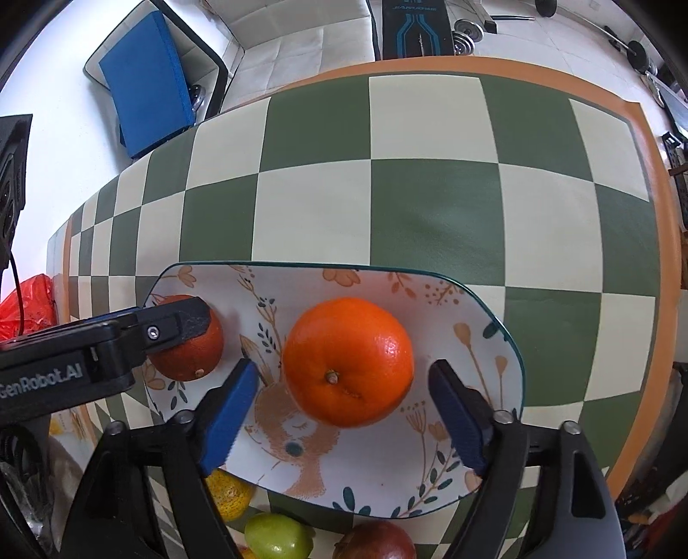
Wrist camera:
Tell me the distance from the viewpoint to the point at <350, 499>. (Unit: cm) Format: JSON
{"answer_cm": 13.6}

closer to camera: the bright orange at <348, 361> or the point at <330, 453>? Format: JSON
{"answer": "bright orange at <348, 361>"}

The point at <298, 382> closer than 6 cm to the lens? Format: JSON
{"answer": false}

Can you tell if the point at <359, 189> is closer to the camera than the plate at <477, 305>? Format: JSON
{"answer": false}

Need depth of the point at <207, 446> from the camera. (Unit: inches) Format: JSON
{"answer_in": 2.4}

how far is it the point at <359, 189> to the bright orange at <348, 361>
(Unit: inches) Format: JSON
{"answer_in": 4.0}

